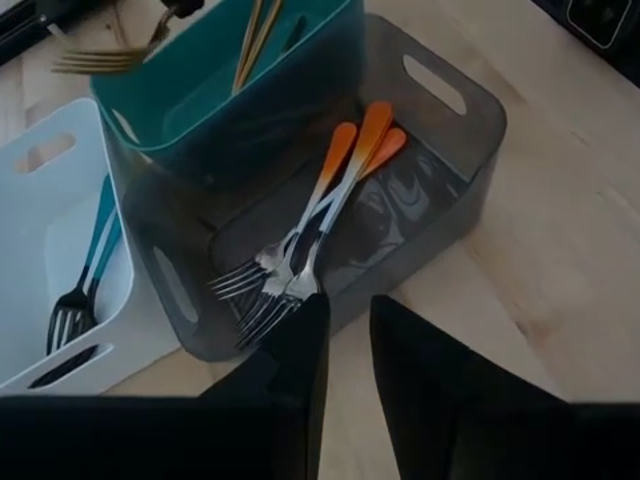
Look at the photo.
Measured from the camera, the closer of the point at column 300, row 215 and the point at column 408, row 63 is the point at column 408, row 63.
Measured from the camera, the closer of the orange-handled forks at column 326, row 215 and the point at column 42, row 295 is the orange-handled forks at column 326, row 215.
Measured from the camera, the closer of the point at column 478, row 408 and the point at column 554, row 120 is the point at column 478, row 408.
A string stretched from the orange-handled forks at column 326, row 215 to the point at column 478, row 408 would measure 24.3 cm.
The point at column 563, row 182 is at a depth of 26.8 cm.
